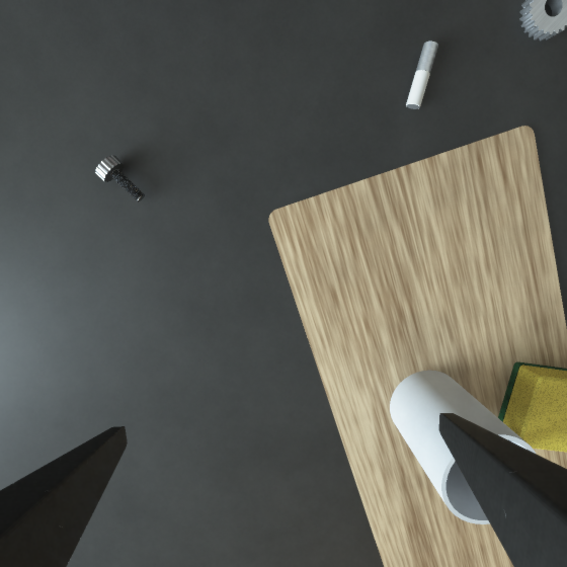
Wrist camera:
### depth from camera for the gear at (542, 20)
roughly 255 millimetres

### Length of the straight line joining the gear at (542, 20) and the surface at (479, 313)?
roughly 224 millimetres

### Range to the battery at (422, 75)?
roughly 257 millimetres

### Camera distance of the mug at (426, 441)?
roughly 250 millimetres

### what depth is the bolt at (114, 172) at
roughly 255 millimetres

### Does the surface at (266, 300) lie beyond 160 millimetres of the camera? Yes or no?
yes

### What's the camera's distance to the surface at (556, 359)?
roughly 319 millimetres

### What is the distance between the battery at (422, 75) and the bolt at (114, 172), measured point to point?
roughly 237 millimetres

